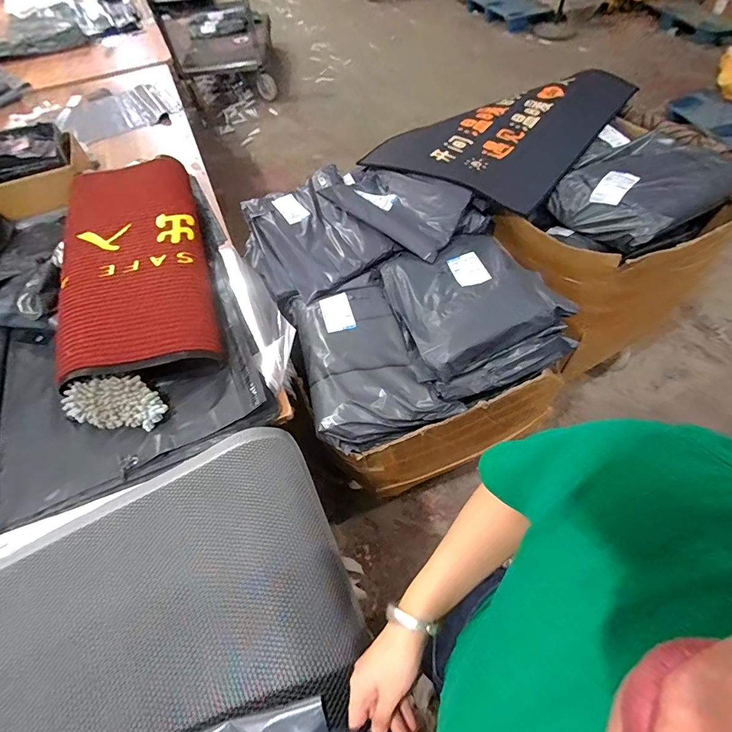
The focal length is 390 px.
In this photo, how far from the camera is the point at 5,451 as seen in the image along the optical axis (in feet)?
2.499

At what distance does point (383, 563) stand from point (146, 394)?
3.099ft

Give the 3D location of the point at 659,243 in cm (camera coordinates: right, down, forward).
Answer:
(75.3, -31.6, 100.7)

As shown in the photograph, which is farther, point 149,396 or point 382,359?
point 382,359

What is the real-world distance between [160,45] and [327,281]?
1.897 meters

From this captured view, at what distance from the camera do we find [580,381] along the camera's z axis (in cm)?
167.1

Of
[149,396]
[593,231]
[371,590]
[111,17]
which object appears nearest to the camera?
[149,396]

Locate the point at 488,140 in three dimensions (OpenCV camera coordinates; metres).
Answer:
(0.373, -0.690, 1.197)

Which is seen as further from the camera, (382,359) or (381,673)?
(382,359)

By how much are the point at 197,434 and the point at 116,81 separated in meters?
1.712

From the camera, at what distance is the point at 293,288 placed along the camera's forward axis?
108.2 centimetres

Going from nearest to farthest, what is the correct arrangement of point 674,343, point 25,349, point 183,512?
1. point 183,512
2. point 25,349
3. point 674,343

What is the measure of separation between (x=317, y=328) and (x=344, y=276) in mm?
172

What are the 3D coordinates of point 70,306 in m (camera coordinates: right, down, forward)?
(-0.625, -0.125, 0.830)

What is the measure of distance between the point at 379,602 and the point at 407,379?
0.793m

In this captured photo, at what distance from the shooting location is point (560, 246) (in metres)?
0.982

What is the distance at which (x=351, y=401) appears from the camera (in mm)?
861

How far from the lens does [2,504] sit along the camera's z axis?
0.704 m

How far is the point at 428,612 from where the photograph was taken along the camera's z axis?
408 millimetres

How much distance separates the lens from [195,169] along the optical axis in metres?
1.251

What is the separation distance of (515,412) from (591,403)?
0.786 m

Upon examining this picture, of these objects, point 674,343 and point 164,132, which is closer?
point 164,132

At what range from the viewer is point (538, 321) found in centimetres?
87.5
